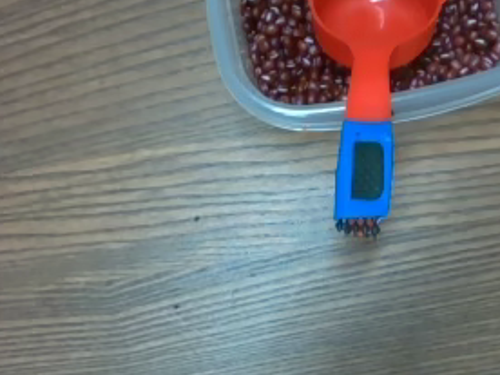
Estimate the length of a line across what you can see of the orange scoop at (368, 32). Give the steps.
True span ≈ 6.0 cm
Endpoints: (310, 4), (416, 56)
Span in pixels = √((416 - 310)² + (56 - 4)²) = 118 px
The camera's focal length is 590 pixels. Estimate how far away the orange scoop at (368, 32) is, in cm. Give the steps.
Depth = focal length × true span / span in pixels = 590 × 6.0 / 118 = 30.0 cm
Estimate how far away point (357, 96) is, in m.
0.260
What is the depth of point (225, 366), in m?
0.329
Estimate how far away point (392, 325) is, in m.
0.325
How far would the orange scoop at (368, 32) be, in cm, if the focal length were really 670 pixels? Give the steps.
Depth = focal length × true span / span in pixels = 670 × 6.0 / 118 = 34.1 cm
